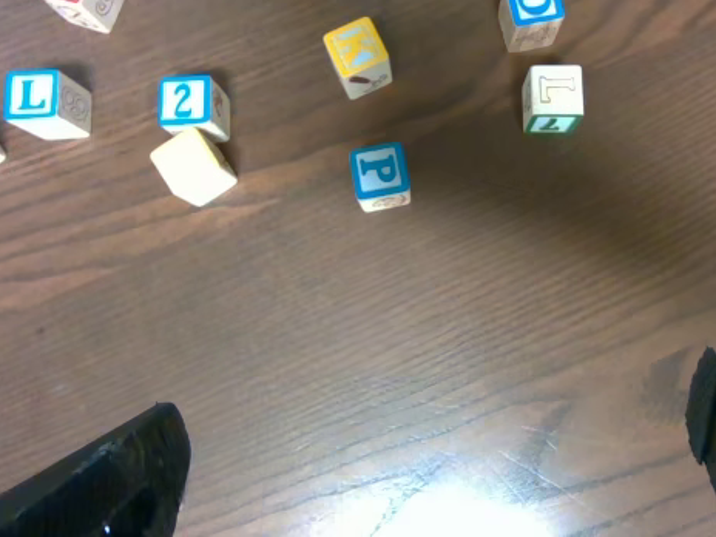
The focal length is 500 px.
The gripper's remaining advance to be level with the cube near (381, 181) is 20.1 cm.
The z-distance from the camera to the white block near (190, 161) is 28.2 cm.
With respect to the fingers, the cube near (381, 181) is located on the left.
